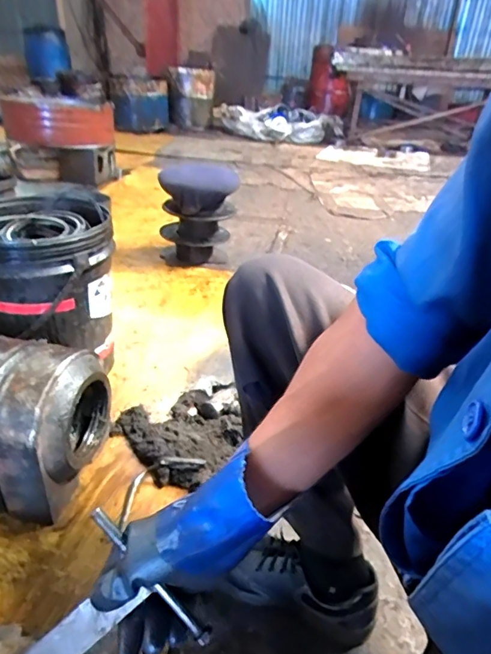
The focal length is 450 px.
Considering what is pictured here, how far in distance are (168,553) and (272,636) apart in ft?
1.192

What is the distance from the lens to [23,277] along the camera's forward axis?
0.867 meters

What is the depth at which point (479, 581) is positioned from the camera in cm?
17.6

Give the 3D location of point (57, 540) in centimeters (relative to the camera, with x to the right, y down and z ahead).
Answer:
(-30.2, 34.3, 73.0)

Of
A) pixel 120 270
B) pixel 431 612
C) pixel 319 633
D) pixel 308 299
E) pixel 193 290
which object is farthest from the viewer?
pixel 120 270

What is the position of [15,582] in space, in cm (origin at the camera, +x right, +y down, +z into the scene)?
(-33.6, 37.5, 66.6)

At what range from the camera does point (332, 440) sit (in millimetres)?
403

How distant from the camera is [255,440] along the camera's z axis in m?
0.412

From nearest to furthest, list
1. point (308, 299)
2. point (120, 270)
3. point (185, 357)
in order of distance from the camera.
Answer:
1. point (308, 299)
2. point (185, 357)
3. point (120, 270)

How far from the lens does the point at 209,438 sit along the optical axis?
35.62 inches

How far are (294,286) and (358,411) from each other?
17.6cm

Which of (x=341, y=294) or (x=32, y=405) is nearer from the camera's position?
(x=341, y=294)

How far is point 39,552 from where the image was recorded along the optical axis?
71.1 cm

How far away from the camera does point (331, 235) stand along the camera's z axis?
2.287m

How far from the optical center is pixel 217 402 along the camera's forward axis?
3.214 ft

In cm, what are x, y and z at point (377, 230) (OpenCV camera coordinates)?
(69.5, -50.6, 238.6)

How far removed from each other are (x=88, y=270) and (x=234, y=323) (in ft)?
1.689

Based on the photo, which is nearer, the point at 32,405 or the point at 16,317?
the point at 32,405

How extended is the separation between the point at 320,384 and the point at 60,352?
51.1 cm

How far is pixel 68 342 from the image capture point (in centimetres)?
99.1

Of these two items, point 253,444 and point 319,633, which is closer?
point 253,444

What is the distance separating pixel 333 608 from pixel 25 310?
2.466 ft

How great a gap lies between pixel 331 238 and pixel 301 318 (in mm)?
1831
